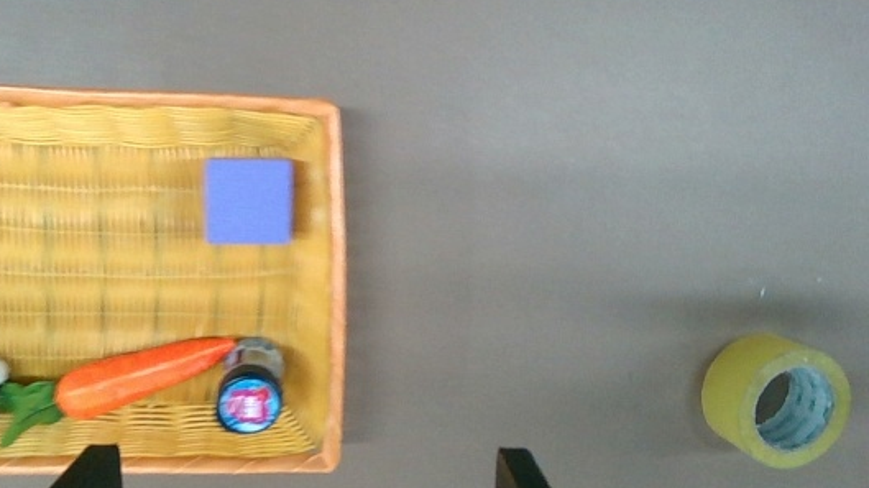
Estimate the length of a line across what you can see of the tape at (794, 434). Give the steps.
Real span ≈ 10.7 cm
Edge pixels: (753, 457), (797, 344)
Span in the image = √((797 − 753)² + (457 − 344)²) = 121 px
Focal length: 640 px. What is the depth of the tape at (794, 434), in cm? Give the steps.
Distance from the camera = focal length × real span ÷ span in the image = 640 × 10.7 ÷ 121 = 56.6 cm
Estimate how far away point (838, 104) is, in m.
0.57
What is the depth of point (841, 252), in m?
0.59
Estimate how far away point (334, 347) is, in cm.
47.7
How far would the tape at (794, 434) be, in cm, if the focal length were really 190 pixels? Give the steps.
Distance from the camera = focal length × real span ÷ span in the image = 190 × 10.7 ÷ 121 = 16.8 cm
